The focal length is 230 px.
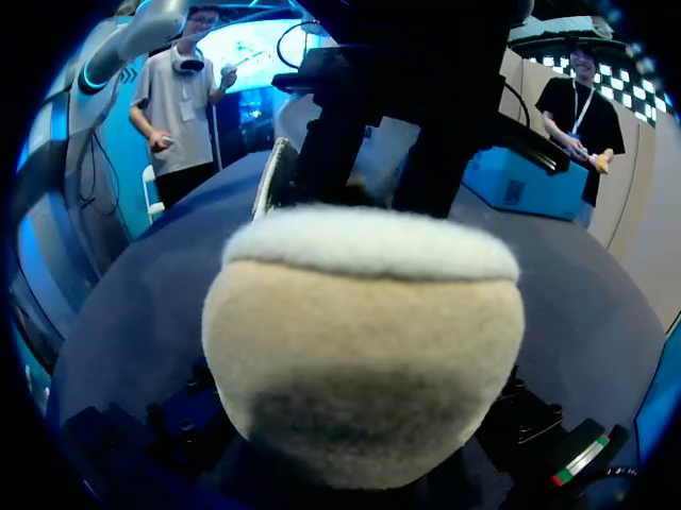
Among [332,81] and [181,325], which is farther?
[181,325]

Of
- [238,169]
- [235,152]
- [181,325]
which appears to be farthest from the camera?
[235,152]

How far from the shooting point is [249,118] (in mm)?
1587

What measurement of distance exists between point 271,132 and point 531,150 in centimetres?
221.9

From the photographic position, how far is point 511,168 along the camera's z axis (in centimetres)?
29.4

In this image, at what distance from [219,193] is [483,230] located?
47.6 cm

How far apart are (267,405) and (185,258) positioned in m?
0.254

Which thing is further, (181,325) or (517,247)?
(517,247)

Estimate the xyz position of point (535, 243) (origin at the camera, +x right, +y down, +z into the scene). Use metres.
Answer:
(0.267, -0.026, 0.254)

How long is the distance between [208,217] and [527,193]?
0.563 meters

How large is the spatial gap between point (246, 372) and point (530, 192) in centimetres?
47.9

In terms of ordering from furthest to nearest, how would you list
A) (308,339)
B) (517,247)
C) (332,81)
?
(517,247), (332,81), (308,339)

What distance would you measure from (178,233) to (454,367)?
369 millimetres

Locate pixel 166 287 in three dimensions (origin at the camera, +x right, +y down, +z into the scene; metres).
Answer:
(-0.197, 0.027, 0.171)

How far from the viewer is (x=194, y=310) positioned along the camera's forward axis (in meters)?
0.153

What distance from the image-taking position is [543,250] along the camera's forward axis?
0.241 meters

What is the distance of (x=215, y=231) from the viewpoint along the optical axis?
26.0cm

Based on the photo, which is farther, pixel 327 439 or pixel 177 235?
pixel 177 235

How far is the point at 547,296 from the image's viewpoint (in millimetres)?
170

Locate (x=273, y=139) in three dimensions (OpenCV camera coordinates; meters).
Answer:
(-0.773, -1.149, 1.791)

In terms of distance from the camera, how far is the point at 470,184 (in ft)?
1.347

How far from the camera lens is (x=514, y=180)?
0.306 metres

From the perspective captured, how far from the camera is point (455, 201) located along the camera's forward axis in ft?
1.159
